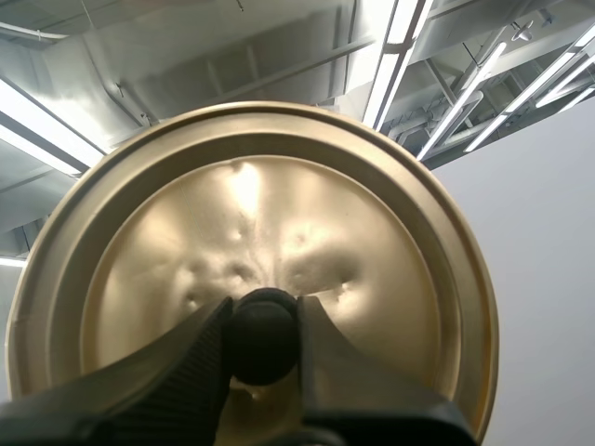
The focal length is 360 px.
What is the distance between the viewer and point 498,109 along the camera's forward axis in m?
4.062

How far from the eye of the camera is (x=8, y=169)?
7.893 ft

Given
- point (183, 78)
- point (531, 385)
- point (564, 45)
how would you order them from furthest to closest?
point (564, 45), point (183, 78), point (531, 385)

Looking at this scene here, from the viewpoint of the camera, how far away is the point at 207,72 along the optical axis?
2.210 m

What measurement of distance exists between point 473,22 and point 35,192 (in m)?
3.425

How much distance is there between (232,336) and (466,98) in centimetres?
379.5

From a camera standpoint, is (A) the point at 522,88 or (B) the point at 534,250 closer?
(B) the point at 534,250

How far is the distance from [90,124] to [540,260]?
249.1 cm

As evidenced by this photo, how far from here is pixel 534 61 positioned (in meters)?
3.584

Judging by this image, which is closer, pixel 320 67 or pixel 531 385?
pixel 531 385

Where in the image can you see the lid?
[279, 214]

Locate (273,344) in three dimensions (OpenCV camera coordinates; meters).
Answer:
(-0.010, 0.039, 0.115)

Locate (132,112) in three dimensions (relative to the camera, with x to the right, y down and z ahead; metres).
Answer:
(-1.085, -0.690, 2.270)

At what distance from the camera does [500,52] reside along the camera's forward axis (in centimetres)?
295.4

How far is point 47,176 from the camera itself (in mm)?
2565

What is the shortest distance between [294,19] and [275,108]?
7.314 feet

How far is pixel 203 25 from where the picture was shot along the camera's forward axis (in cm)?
194.7

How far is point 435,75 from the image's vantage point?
3.398 metres
